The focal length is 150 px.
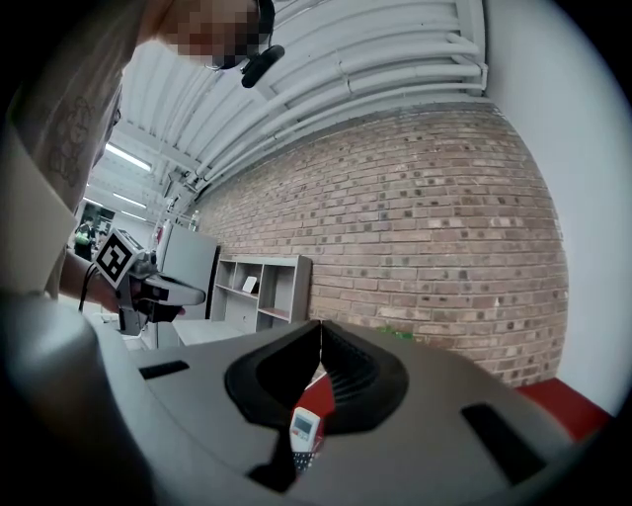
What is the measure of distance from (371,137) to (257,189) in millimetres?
1166

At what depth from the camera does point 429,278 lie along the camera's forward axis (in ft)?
1.861

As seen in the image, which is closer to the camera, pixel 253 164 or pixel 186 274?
pixel 186 274

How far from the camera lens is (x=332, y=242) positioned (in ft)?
2.770

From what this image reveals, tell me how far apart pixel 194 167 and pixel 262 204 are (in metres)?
2.118

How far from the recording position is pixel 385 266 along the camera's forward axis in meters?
0.675

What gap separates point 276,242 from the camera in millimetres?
1065

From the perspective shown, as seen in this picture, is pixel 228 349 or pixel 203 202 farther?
pixel 203 202

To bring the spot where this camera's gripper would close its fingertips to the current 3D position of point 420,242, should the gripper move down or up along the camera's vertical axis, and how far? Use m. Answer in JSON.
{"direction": "up", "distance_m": 0.086}

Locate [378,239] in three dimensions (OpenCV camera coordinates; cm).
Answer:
(28.5, -5.0, 72.0)

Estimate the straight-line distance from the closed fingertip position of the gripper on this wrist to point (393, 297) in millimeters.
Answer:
637

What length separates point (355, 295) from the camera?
2.331 feet

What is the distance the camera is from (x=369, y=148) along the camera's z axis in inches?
34.45

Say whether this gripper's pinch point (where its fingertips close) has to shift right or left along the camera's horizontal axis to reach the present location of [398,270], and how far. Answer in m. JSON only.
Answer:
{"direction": "right", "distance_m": 0.362}

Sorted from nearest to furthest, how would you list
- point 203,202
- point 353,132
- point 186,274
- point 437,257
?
point 437,257 < point 353,132 < point 186,274 < point 203,202

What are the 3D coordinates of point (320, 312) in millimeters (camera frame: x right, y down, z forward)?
(-9, 346, 775)

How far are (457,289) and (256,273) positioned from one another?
121.5cm

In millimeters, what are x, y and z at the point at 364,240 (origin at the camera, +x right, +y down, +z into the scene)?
(223, -47, 754)

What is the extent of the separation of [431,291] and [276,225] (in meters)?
1.070

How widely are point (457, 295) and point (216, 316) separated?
5.489ft

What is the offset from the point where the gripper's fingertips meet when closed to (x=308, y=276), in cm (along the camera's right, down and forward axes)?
(-7.1, 10.1, 73.6)

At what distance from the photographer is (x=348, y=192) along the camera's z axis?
873mm

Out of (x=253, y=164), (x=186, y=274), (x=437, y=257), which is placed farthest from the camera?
(x=253, y=164)

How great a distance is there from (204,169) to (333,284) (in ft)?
8.066

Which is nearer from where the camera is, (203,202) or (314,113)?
(314,113)

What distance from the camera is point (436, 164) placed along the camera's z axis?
638 mm

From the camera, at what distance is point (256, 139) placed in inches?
50.23
